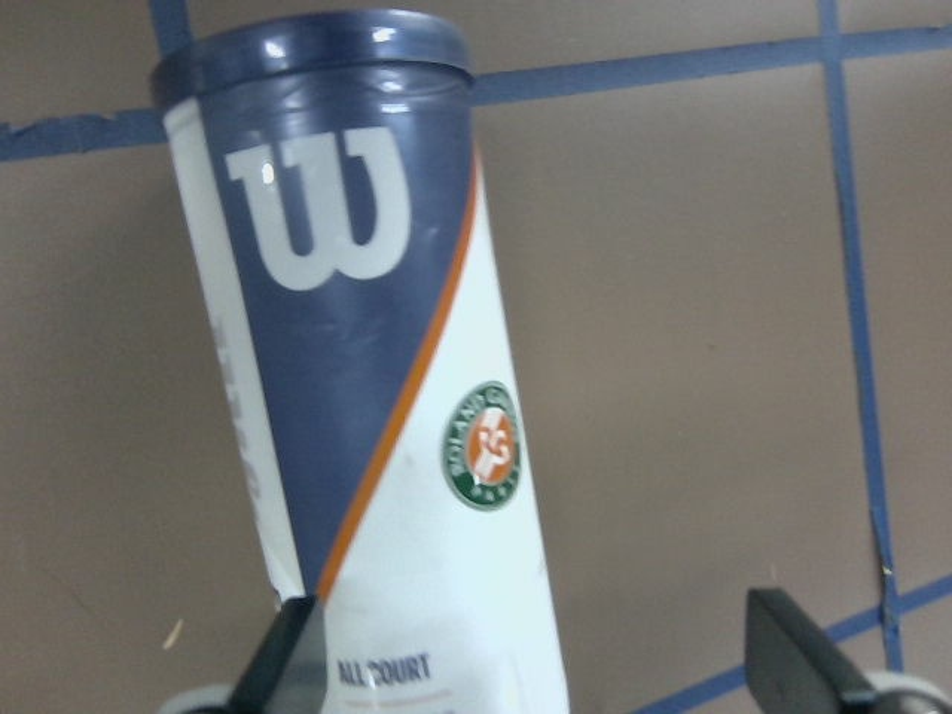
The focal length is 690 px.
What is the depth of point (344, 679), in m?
0.163
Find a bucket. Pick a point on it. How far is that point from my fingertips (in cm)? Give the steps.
Where the fingertips would meet: at (529, 606), depth ≈ 16.0 cm
Bucket: at (374, 418), depth ≈ 15.5 cm
Forward = object depth − fingertip depth = 15.5 − 16.0 = -0.5 cm
Right of the fingertips ≈ -3.5 cm
Down from the fingertips ≈ -4.4 cm
Distance = √(forward² + right² + down²) = √((-0.5)² + (-3.5)² + (-4.4)²) = 5.6 cm
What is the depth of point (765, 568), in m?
0.295
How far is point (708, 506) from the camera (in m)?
0.283
